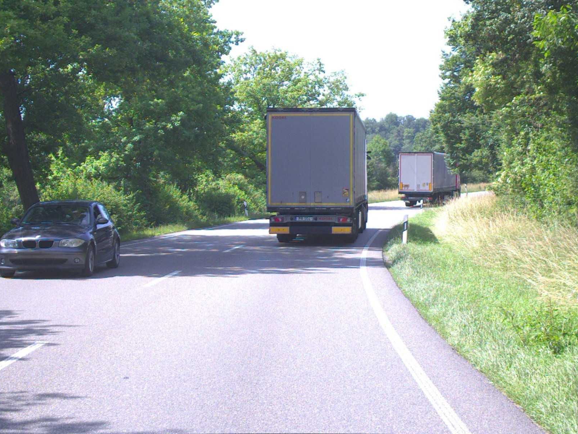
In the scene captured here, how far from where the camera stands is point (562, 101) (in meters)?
35.1

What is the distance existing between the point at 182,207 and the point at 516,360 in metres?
49.4

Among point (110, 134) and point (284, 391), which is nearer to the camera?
point (284, 391)

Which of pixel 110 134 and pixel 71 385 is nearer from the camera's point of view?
pixel 71 385

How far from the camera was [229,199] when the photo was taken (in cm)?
6997

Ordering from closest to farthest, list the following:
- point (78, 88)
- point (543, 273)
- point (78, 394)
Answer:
point (78, 394)
point (543, 273)
point (78, 88)

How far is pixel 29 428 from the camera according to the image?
8122mm

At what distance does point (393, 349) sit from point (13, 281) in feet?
35.6

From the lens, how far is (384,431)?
26.5 feet

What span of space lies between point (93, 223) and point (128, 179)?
33.3m

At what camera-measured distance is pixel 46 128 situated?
1528 inches

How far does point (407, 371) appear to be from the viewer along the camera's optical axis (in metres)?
10.8

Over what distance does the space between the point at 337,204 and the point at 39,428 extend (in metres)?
26.8

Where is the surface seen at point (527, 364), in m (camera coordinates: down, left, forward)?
(1.22, -1.99, 10.34)

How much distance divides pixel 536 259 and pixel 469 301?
6327 mm

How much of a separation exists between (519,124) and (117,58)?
76.7 ft

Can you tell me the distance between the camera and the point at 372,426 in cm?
829

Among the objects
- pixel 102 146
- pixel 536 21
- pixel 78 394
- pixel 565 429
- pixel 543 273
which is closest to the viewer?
pixel 565 429

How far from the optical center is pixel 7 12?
24571 mm

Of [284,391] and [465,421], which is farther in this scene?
[284,391]

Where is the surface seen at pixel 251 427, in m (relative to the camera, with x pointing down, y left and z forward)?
(1.38, 0.25, 8.19)

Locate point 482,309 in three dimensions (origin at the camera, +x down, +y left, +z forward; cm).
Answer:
(111, -232, 1491)

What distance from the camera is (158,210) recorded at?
53.1 metres
